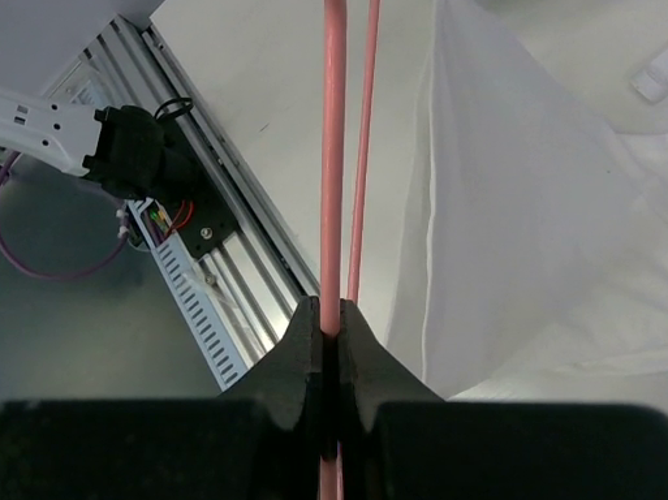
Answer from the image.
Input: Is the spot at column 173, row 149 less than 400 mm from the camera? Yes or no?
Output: no
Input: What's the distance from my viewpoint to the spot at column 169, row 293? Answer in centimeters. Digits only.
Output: 61.2
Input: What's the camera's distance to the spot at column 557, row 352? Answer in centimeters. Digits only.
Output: 43.4
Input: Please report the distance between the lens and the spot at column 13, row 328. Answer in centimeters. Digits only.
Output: 71.1
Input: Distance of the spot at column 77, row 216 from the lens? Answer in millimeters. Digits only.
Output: 700
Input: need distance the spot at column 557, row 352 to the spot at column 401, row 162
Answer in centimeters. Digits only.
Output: 23.2
